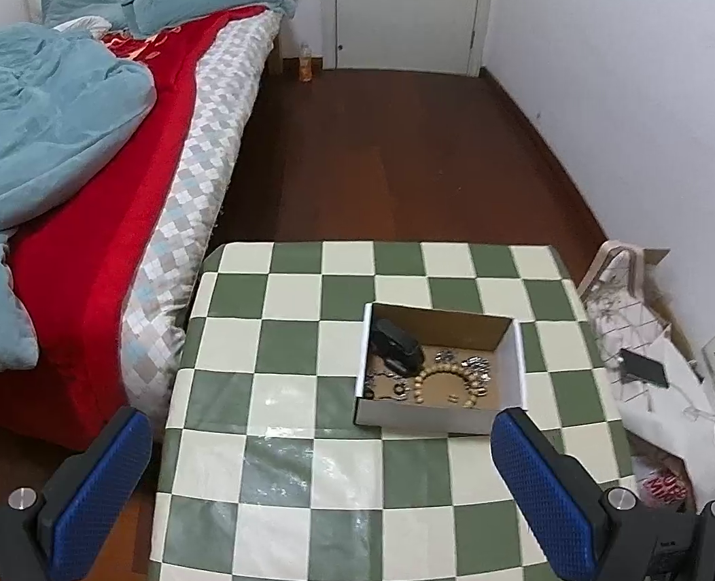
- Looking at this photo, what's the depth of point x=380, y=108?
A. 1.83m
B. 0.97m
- A
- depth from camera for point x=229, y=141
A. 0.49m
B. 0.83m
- B
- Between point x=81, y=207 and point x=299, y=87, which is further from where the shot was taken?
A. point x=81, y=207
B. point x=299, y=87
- B
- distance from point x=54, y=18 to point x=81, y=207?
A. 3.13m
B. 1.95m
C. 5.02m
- B
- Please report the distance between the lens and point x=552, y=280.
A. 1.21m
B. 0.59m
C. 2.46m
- B
